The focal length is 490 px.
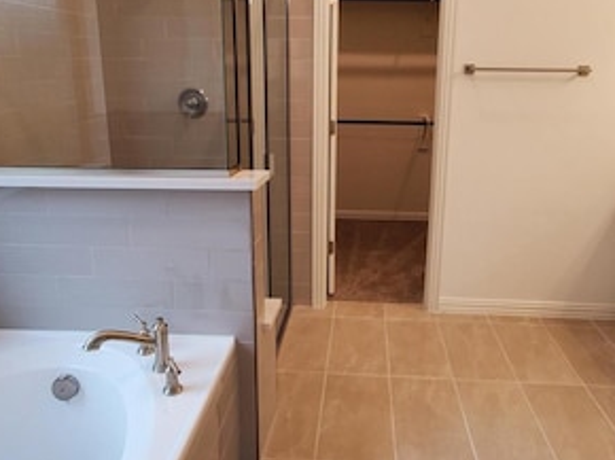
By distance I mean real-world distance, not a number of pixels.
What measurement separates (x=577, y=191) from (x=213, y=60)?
2.02 m

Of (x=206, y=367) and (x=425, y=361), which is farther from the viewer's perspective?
(x=425, y=361)

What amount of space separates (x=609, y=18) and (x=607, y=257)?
1289mm

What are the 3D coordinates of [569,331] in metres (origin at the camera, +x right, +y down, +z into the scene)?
(1.46, 0.54, 2.65)

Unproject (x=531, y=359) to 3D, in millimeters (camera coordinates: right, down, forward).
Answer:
(1123, 622, 2410)

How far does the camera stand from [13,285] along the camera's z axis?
1.75 meters

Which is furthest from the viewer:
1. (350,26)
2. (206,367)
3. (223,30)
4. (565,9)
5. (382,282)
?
(350,26)

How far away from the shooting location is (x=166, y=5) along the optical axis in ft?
7.75

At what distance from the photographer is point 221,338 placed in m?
1.69

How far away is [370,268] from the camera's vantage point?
141 inches

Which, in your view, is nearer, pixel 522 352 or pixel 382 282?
pixel 522 352

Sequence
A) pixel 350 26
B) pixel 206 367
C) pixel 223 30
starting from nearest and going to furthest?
pixel 206 367, pixel 223 30, pixel 350 26

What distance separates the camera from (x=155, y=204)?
5.24 feet

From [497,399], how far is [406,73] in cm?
307

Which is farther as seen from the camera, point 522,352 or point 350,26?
point 350,26

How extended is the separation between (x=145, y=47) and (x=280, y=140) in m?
0.81

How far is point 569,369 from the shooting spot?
2316mm

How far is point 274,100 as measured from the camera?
2483mm

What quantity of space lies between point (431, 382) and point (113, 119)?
2.01 meters

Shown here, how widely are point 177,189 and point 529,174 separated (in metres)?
1.92

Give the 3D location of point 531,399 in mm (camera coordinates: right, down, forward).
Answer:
(986, 720, 2129)

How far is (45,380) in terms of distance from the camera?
160cm

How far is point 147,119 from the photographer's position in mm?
2462
